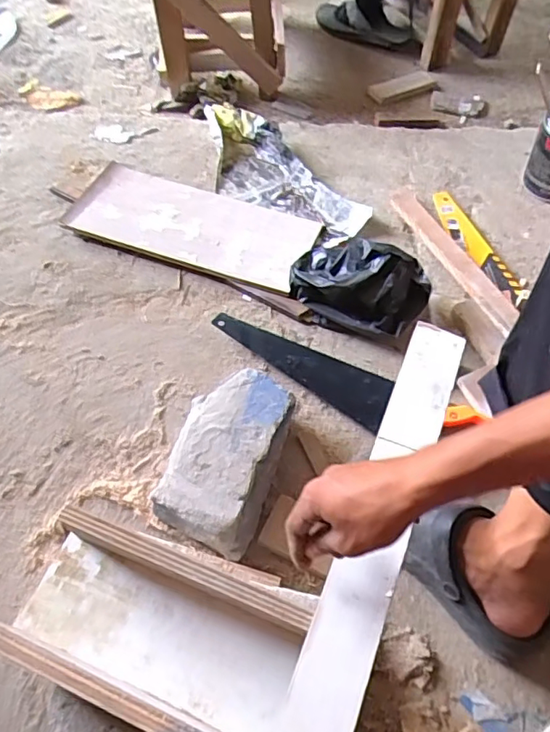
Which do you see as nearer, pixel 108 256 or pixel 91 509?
pixel 91 509

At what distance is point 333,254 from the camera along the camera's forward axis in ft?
2.79

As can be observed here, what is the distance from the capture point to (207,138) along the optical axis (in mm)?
1051

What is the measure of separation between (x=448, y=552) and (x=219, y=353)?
41.0 cm

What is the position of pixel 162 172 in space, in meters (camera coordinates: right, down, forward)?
(-0.204, -0.350, 1.013)

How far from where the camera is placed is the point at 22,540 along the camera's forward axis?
0.66 meters

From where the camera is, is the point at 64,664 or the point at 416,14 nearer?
the point at 64,664

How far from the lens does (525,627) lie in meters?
0.55

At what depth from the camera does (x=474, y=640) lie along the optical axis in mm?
607

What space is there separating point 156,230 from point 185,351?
22.0cm

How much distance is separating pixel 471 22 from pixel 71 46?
0.91 meters

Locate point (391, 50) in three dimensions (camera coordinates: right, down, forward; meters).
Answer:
(0.266, -0.722, 1.278)

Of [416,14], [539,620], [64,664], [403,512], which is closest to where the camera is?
[403,512]

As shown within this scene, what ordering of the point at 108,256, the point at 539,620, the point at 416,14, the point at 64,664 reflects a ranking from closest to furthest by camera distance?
the point at 64,664 < the point at 539,620 < the point at 108,256 < the point at 416,14

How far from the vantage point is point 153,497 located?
631mm

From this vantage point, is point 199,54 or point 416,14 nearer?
point 199,54

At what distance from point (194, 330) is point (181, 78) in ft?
2.09

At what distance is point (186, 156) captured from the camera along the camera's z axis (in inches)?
40.49

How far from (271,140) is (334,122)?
0.614 ft

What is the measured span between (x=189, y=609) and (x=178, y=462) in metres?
0.16

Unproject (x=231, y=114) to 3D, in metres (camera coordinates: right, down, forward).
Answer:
(-0.080, -0.459, 1.020)

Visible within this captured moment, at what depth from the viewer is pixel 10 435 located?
0.73 meters

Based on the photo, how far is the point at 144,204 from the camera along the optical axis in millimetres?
938
